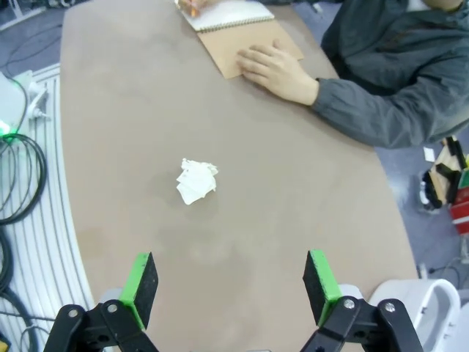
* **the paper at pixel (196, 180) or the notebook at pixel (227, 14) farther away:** The notebook.
